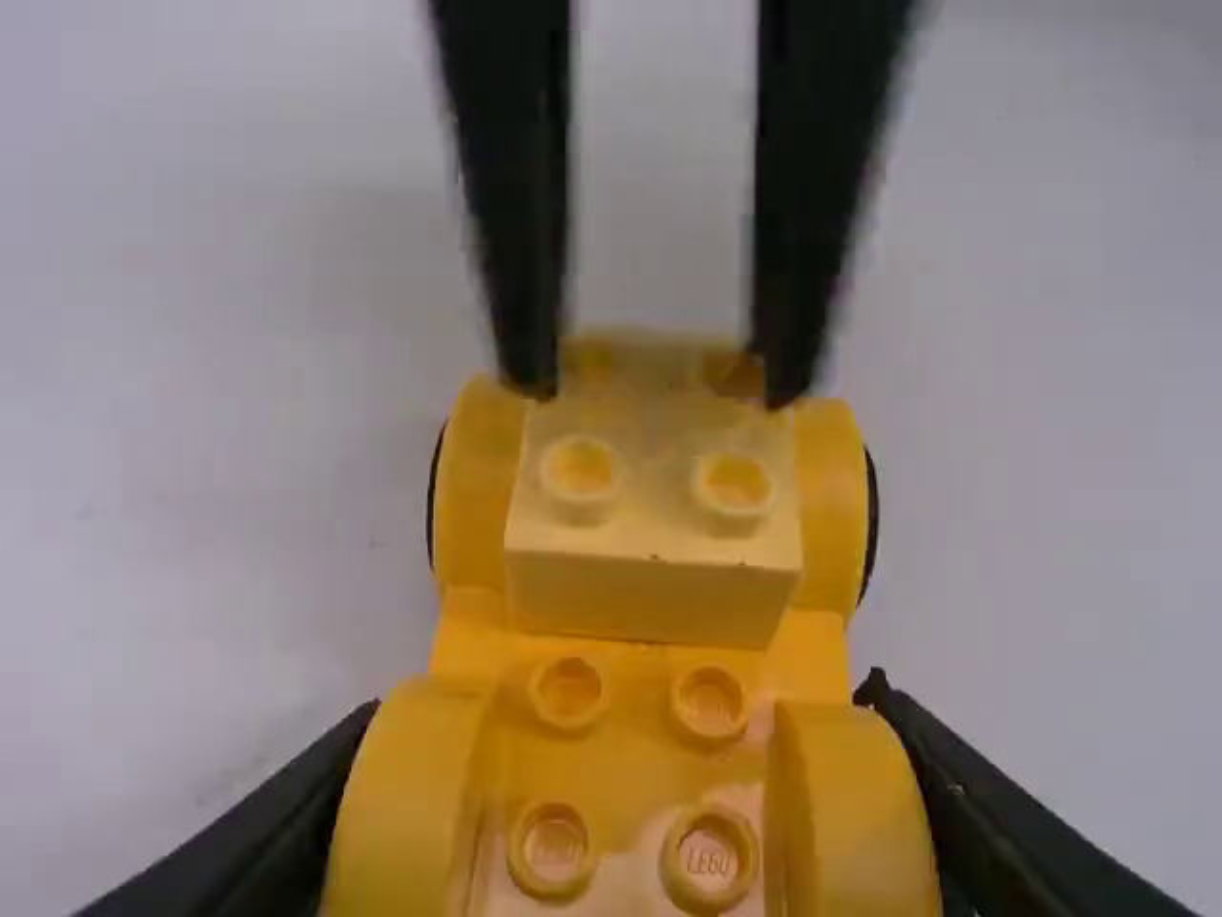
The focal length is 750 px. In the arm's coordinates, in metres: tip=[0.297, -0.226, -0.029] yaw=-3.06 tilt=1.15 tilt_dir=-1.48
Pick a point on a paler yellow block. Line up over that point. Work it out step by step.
Paler yellow block: pixel (655, 598)
Spot straight below the gripper: (631, 736)
Gap right in the image ≈ 0.003 m
Gap up in the image ≈ 0.009 m
Image right, in the arm's axes = (cos(yaw), sin(yaw)) = (cos(-3.06), sin(-3.06)) = (-0.997, -0.082)
Image up, in the arm's axes = (-sin(yaw), cos(yaw)) = (0.082, -0.997)
Move = gap right × image right + gap up × image up = 0.003 × (-0.997, -0.082) + 0.009 × (0.082, -0.997) = (-0.002, -0.009) m
Goal = tip + move = (0.297, -0.226) + (-0.002, -0.009) = (0.295, -0.235) m
Length of the move = √((-0.002)² + (-0.009)²) = 0.009 m
Already lined up (within 0.02 m)? 0.009 < 0.02, so yes
